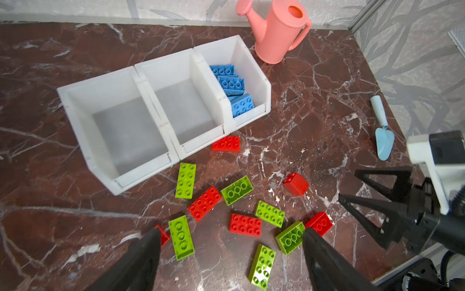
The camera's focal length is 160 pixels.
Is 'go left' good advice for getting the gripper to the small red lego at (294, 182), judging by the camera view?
No
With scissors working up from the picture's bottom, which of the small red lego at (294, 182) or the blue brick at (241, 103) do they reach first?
The small red lego
